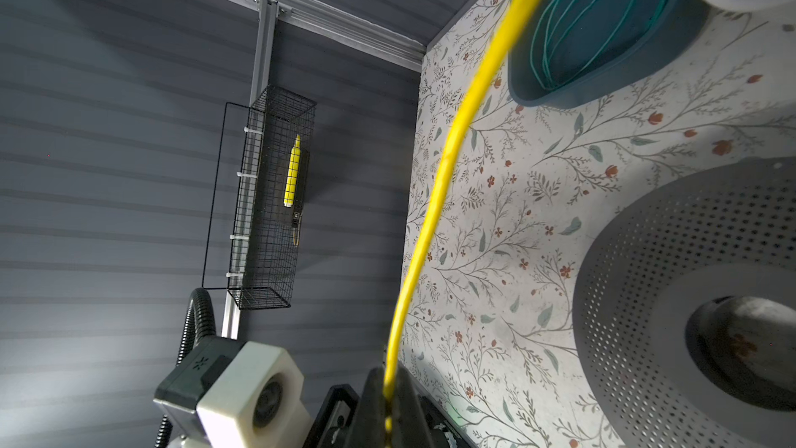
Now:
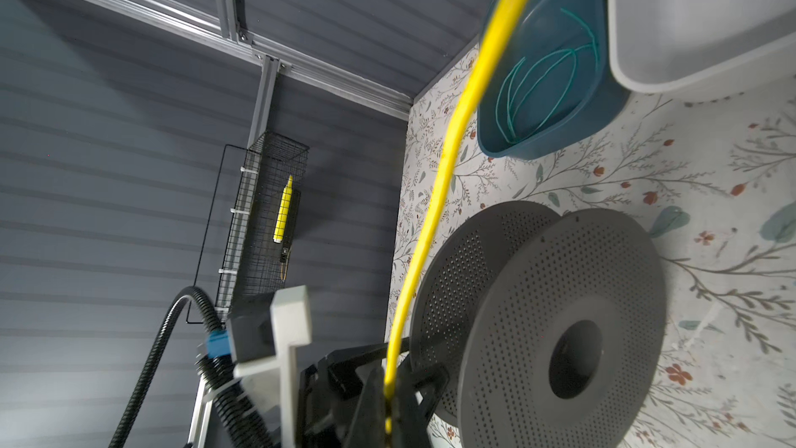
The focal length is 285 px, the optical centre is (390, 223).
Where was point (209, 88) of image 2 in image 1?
[204, 39]
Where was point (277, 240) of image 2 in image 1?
[288, 204]
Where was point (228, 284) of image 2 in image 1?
[241, 250]
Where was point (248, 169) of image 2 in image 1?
[252, 129]
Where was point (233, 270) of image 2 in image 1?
[244, 236]
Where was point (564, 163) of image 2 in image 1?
[611, 111]
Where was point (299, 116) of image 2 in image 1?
[303, 69]
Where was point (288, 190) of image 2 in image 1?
[296, 151]
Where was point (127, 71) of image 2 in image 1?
[112, 21]
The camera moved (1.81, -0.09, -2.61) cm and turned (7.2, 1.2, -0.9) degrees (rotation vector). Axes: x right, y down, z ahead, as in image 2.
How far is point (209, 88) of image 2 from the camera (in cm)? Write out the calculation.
Same point in image 1: (204, 39)
Lens distortion: small, but non-square pixels can throw off triangulation
Estimated depth ≈ 64.4 cm
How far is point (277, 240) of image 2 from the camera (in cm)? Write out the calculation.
Same point in image 1: (288, 204)
Lens distortion: small
With the camera's turn undone = (288, 204) rotated by (-7.2, -1.2, 0.9) degrees = (281, 238)
Disparity in x = 281 − 277 = 4 px, too small to triangulate
Estimated depth ≈ 53.2 cm
